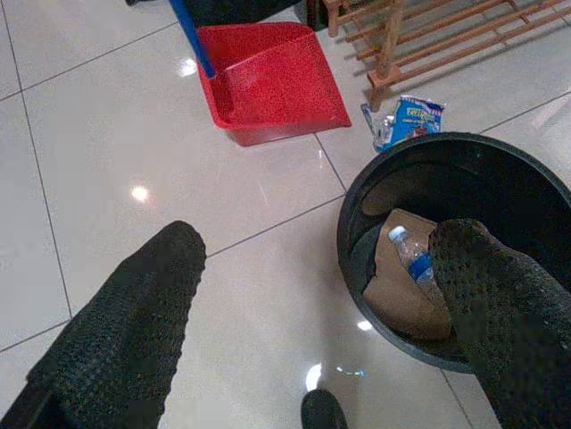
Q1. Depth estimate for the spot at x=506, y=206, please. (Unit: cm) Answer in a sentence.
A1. Along the camera's viewing axis, the spot at x=506, y=206 is 46.7 cm out.

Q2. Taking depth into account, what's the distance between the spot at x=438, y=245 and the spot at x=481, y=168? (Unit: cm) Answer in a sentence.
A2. Measured point to point, the spot at x=438, y=245 and the spot at x=481, y=168 are 41.2 cm apart.

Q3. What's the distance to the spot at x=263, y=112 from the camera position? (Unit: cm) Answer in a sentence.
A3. Relative to the camera, the spot at x=263, y=112 sits at a depth of 75.4 cm.

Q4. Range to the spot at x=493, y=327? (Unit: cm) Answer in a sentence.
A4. The distance from the camera to the spot at x=493, y=327 is 7.4 cm.

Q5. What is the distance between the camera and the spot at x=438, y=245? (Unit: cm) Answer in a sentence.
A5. Along the camera's viewing axis, the spot at x=438, y=245 is 10.0 cm out.

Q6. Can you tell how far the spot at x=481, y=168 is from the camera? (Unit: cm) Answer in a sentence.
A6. The depth at the spot at x=481, y=168 is 45.4 cm.

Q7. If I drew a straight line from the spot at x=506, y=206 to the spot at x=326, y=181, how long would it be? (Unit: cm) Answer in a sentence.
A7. The distance of the spot at x=506, y=206 from the spot at x=326, y=181 is about 32.2 cm.

